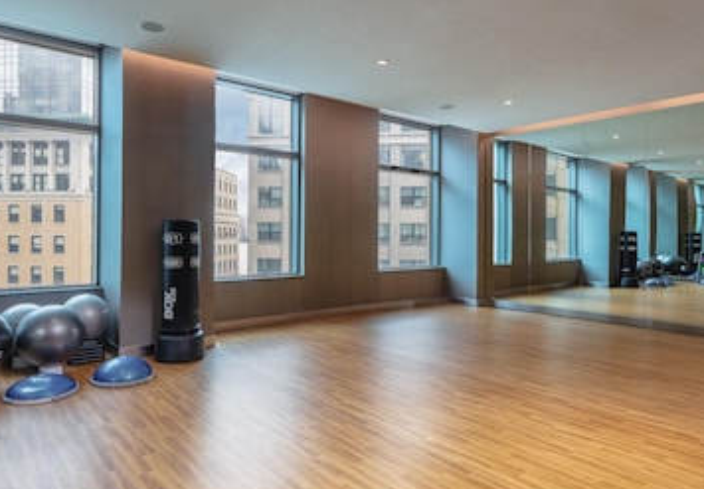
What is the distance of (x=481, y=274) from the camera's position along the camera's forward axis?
33.3 ft

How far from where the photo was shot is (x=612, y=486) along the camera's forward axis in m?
3.05

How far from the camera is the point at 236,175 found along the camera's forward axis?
24.3 feet

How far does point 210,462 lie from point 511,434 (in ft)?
7.02

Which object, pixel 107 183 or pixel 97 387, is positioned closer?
pixel 97 387

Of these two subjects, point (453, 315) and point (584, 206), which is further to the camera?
point (584, 206)

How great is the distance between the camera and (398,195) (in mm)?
9799

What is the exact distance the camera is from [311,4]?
4.54 meters

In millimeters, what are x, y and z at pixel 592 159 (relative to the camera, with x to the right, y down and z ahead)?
(4768, -1715, 10684)

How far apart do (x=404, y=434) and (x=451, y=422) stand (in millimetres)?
483

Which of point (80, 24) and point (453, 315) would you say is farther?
point (453, 315)

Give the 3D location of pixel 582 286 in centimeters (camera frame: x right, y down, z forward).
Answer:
(497, 92, 1159)

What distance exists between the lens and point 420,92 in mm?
7410

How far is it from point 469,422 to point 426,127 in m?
7.38

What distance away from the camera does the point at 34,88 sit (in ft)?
17.8

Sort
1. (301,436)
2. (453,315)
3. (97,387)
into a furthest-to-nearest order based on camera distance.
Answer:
(453,315), (97,387), (301,436)

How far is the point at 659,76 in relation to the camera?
6.61 m

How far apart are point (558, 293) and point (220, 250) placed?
733 centimetres

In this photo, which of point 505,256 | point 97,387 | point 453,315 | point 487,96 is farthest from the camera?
point 505,256

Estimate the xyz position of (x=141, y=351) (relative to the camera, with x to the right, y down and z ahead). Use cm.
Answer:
(-250, 126, 569)

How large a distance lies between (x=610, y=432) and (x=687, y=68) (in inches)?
184

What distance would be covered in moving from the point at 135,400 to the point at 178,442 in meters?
1.05

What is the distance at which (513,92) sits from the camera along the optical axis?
7.36 m
